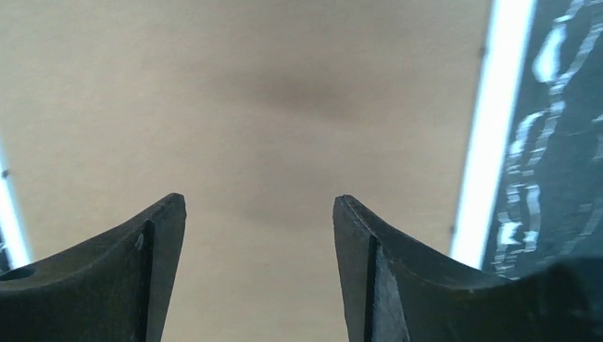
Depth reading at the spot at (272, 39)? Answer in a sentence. I'd say 217 mm.
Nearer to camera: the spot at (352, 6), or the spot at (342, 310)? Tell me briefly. The spot at (352, 6), by the look of it.
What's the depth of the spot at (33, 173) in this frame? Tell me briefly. Somewhere near 287 mm.
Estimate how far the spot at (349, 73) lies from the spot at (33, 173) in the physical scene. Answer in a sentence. They're about 243 mm apart.
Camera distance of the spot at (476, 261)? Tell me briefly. Somewhere near 252 mm.
